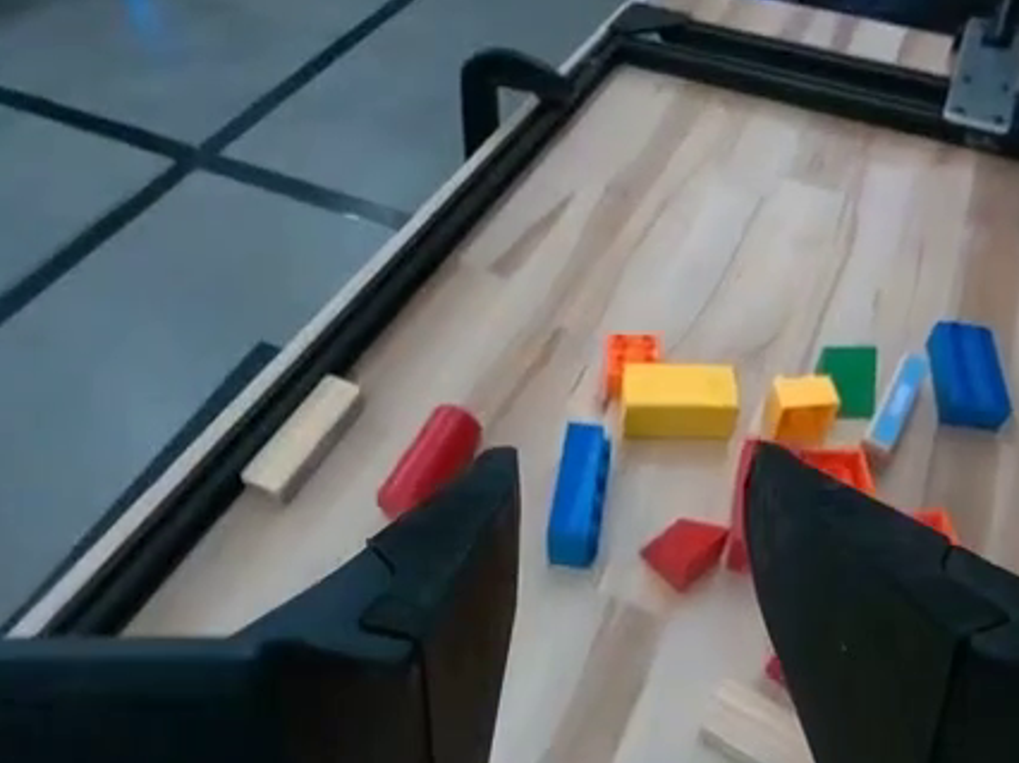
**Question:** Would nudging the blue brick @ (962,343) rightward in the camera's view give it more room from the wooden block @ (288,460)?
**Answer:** Yes

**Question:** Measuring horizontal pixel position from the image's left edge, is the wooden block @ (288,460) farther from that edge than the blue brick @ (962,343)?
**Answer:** No

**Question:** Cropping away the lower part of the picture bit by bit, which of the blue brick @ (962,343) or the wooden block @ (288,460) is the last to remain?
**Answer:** The blue brick

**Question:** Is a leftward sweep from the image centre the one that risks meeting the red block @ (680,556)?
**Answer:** No

